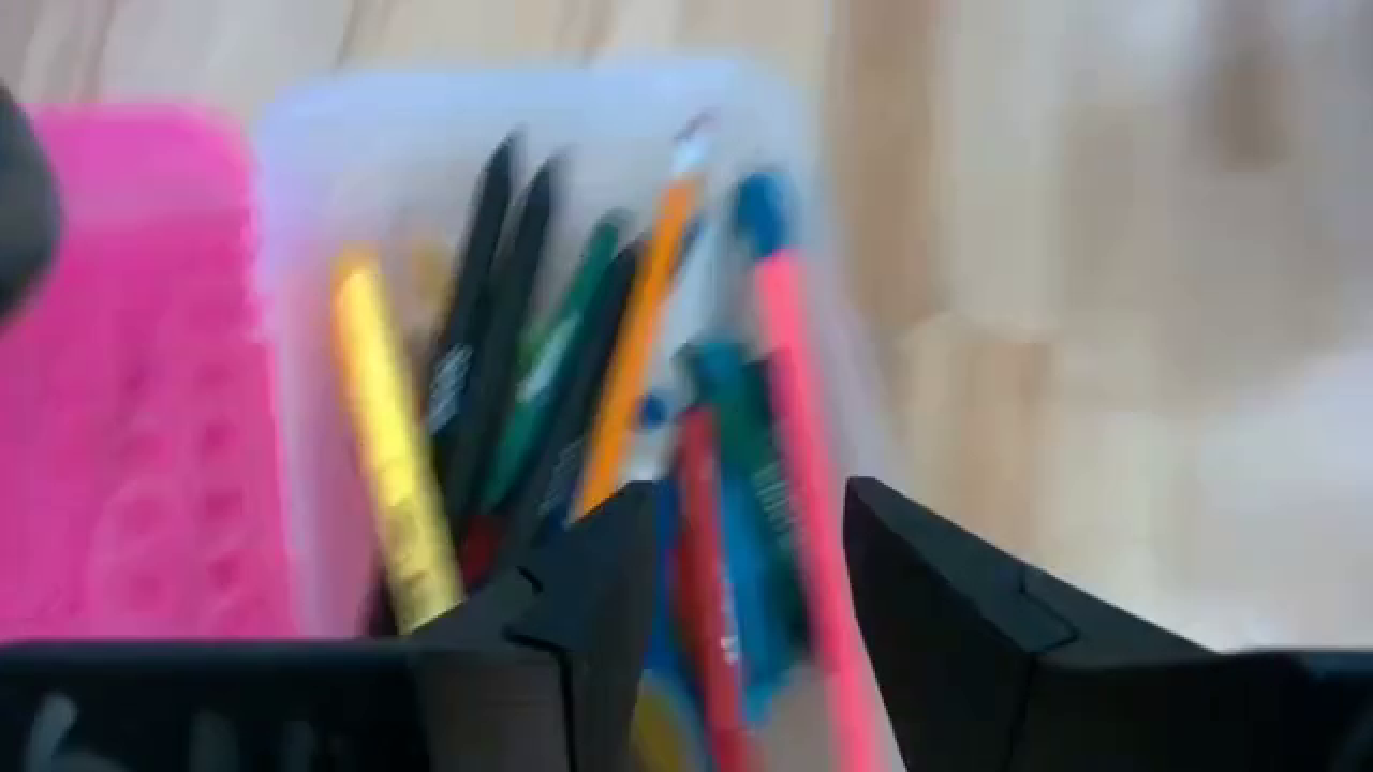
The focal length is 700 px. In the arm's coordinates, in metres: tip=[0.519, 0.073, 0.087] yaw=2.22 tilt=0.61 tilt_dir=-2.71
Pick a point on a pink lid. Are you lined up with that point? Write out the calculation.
Pink lid: at (129, 389)
Spot straight below the gripper: (694, 534)
Error right in the image ≈ -0.141 m
Error up in the image ≈ 0.036 m
Image right, in the arm's axes = (cos(yaw), sin(yaw)) = (cos(2.22), sin(2.22)) = (-0.605, 0.797)
Image up, in the arm's axes = (-sin(yaw), cos(yaw)) = (-0.797, -0.605)
Move = error right × image right + error up × image up = -0.141 × (-0.605, 0.797) + 0.036 × (-0.797, -0.605) = (0.057, -0.134) m
Goal = tip + move = (0.519, 0.073) + (0.057, -0.134) = (0.576, -0.061) m
Length of the move = √(0.057² + (-0.134)²) = 0.146 m
Lined up (within 0.02 m)? 0.146 ≥ 0.02, so no
